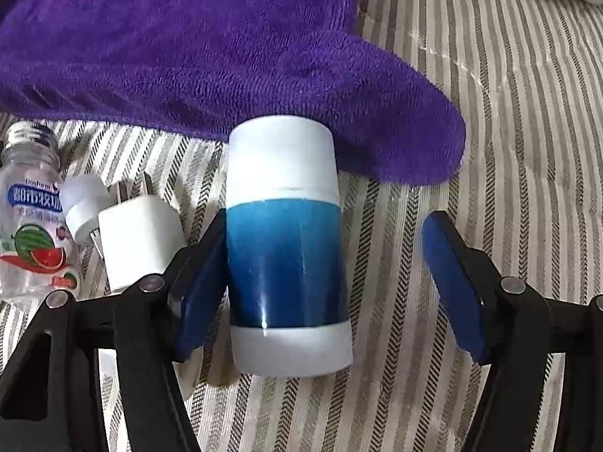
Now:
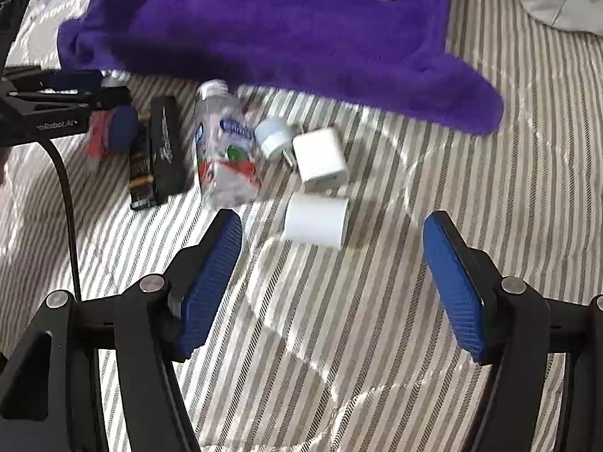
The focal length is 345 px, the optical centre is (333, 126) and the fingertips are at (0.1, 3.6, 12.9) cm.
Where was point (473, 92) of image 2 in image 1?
[408, 107]
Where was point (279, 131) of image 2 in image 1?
[83, 200]
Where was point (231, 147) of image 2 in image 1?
[23, 230]
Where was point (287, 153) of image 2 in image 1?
[94, 235]
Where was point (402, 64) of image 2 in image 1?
[274, 65]
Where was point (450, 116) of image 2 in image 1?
[370, 156]
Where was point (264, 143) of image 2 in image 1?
[67, 219]
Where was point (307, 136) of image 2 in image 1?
[119, 207]
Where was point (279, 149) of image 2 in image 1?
[85, 227]
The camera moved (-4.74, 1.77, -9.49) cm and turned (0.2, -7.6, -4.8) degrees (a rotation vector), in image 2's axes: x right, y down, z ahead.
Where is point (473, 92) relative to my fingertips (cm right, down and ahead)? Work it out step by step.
Same point in image 1: (408, 107)
Lens distortion: too large to triangulate
Depth ≈ 20.2 cm
Right of the camera ≈ 8.8 cm
Down from the camera ≈ -2.2 cm
From the fingertips = (right, down, depth) − fingertips = (8.8, -2.2, 20.2) − (0.1, 3.6, 12.9) = (8.7, -5.8, 7.3) cm
If I closed now, would that point be between the fingertips? no
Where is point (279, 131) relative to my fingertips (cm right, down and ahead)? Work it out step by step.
Same point in image 1: (83, 200)
Lens distortion: too large to triangulate
Depth ≈ 20.8 cm
Right of the camera = (x − centre x) × depth ÷ focal length = (279 − 333) × 20.8 ÷ 345 = -3.3 cm
Down from the camera = (y − centre y) × depth ÷ focal length = (131 − 126) × 20.8 ÷ 345 = 0.3 cm
From the fingertips = (right, down, depth) − fingertips = (-3.3, 0.3, 20.8) − (0.1, 3.6, 12.9) = (-3.4, -3.3, 7.9) cm
If I closed now, would that point be between the fingertips? no
